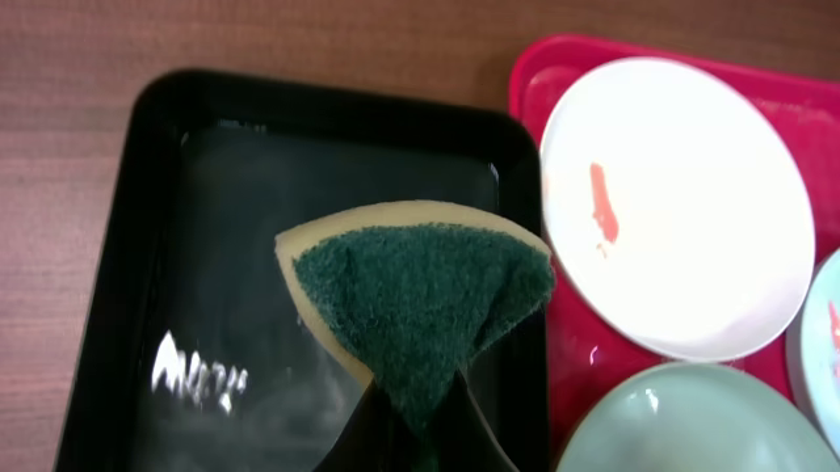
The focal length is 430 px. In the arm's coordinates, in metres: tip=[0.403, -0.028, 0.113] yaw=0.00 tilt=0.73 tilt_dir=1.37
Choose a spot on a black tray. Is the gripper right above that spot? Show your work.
Black tray: pixel (172, 264)
Where the gripper would land: (417, 387)
Offset right in the picture ≈ -0.099 m
Offset up in the picture ≈ 0.047 m
Picture right, in the arm's axes = (cos(yaw), sin(yaw)) = (cos(0.00), sin(0.00)) = (1.000, 0.000)
Picture up, in the arm's axes = (-sin(yaw), cos(yaw)) = (0.000, 1.000)
Move = offset right × picture right + offset up × picture up = -0.099 × (1.000, 0.000) + 0.047 × (0.000, 1.000) = (-0.099, 0.047) m
Target = tip + move = (0.403, -0.028) + (-0.099, 0.047) = (0.304, 0.019) m
Distance to move = √((-0.099)² + 0.047²) = 0.110 m
Lined up (within 0.02 m)? 0.110 ≥ 0.02, so no
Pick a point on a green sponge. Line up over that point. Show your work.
Green sponge: pixel (420, 289)
Where the gripper would land: (417, 387)
Offset right in the picture ≈ -0.005 m
Offset up in the picture ≈ 0.019 m
Picture right, in the arm's axes = (cos(yaw), sin(yaw)) = (cos(0.00), sin(0.00)) = (1.000, 0.000)
Picture up, in the arm's axes = (-sin(yaw), cos(yaw)) = (0.000, 1.000)
Move = offset right × picture right + offset up × picture up = -0.005 × (1.000, 0.000) + 0.019 × (0.000, 1.000) = (-0.005, 0.019) m
Target = tip + move = (0.403, -0.028) + (-0.005, 0.019) = (0.398, -0.009) m
Distance to move = √((-0.005)² + 0.019²) = 0.01965 m
Lined up before the move (within 0.02 m)? 0.01965 < 0.02, so yes
